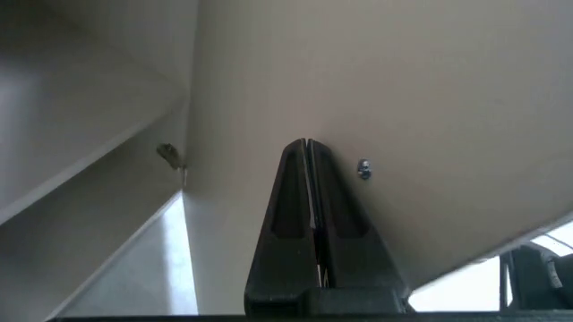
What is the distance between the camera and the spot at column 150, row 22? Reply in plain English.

It's about 40.4cm away.

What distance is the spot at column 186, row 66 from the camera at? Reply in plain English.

It's roughly 42.5cm from the lens.

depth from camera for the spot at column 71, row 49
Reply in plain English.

About 42.6cm.

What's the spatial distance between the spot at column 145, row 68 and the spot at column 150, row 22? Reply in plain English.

Just about 7.5cm.

